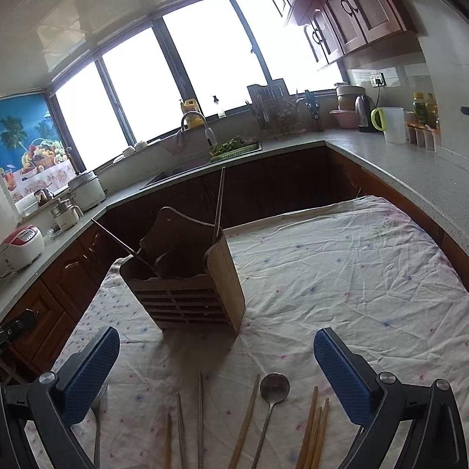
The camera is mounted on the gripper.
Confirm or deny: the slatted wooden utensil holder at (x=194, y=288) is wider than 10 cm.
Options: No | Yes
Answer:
Yes
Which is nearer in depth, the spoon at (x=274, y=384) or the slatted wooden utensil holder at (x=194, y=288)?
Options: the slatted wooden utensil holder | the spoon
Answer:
the spoon
